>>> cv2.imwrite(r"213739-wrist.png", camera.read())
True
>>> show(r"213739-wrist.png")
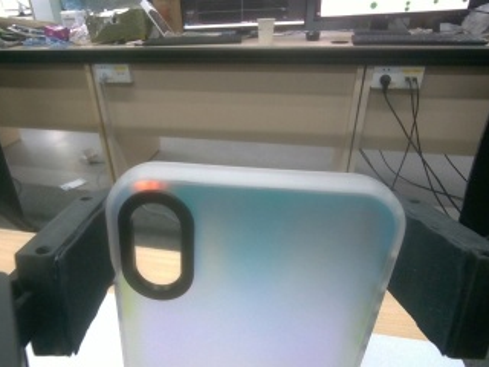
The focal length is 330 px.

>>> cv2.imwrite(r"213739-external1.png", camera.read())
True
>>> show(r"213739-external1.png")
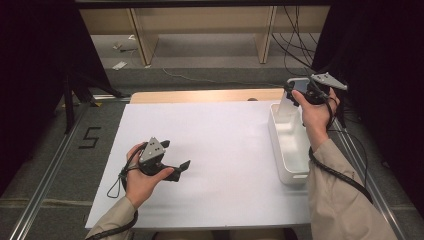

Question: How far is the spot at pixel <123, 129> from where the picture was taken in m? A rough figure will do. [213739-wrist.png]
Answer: 1.6 m

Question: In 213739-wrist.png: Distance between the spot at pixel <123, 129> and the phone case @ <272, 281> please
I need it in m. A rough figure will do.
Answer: 1.7 m

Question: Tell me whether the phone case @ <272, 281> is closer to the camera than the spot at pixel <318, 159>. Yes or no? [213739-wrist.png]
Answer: yes

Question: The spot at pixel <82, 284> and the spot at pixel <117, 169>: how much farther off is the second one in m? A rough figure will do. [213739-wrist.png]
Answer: 1.7 m

